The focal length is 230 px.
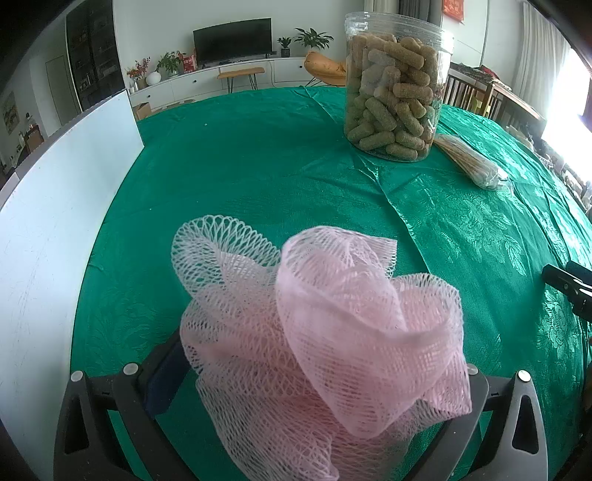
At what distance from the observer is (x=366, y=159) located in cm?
20.2

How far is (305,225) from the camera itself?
15.0 cm

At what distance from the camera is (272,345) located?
72 mm

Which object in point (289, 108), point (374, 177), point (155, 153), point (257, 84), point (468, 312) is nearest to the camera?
point (468, 312)

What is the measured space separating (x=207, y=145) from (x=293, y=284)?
0.733 ft

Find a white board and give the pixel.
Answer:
(56, 221)

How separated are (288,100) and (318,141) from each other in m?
0.17

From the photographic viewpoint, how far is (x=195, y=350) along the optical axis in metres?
0.07

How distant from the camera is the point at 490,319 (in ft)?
0.35

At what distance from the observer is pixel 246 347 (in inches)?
2.86

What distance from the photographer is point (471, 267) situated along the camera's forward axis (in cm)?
12.9

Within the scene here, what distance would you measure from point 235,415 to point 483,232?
0.21 metres

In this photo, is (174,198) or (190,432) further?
(174,198)

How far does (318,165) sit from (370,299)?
0.494ft

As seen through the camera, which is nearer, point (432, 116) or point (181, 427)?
point (181, 427)

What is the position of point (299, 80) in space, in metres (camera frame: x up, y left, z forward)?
(1.921, -0.004, 1.994)

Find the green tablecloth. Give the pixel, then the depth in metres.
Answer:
(259, 166), 0.193 metres

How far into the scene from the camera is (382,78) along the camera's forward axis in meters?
0.15

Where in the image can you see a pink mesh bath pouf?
[318, 333]

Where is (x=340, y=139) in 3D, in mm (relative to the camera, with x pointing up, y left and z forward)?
(127, -46, 228)
